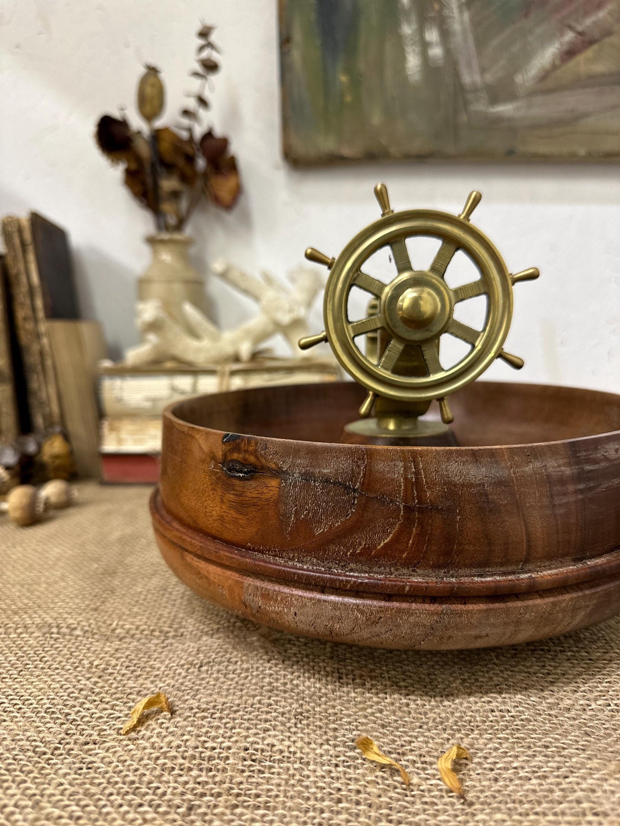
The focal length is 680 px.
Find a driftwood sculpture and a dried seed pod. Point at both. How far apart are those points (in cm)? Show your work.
Driftwood sculpture: at (231, 341), depth ≈ 58.3 cm
Dried seed pod: at (150, 94), depth ≈ 58.1 cm
Gap in the image plane ≈ 22.0 cm
Depth gap = 58.3 - 58.1 = 0.2 cm
Straight-line distance = sqrt(gap in the image plane^2 + depth gap^2) = sqrt(22.0^2 + 0.2^2) = 22.0 cm
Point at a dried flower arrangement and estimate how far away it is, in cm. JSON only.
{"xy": [172, 151], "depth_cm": 59.3}
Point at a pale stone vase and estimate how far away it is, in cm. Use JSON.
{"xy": [173, 277], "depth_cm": 60.8}
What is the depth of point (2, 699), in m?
0.318
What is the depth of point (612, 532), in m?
0.306
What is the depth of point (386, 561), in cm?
29.4
